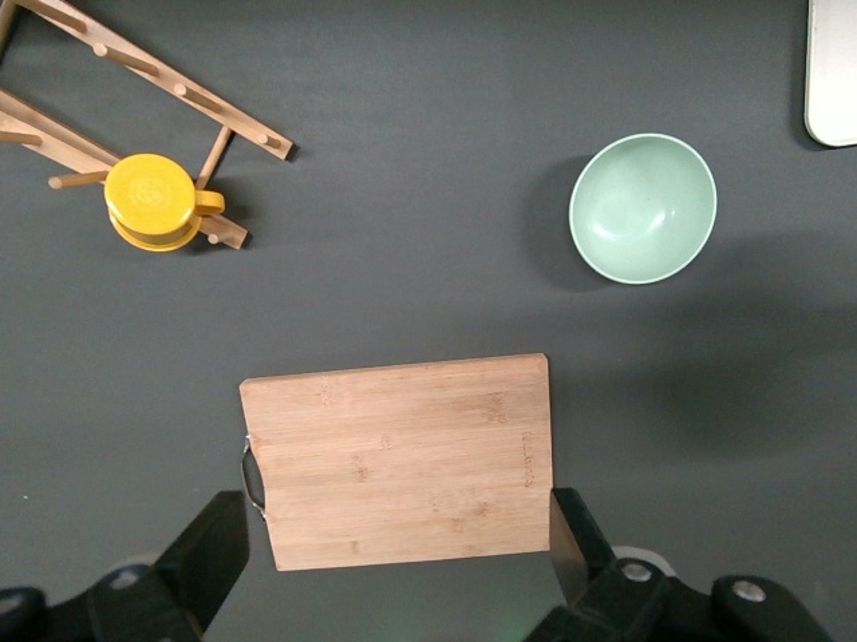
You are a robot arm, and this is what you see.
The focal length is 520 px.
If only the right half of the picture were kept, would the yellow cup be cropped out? yes
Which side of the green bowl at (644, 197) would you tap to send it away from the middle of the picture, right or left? left
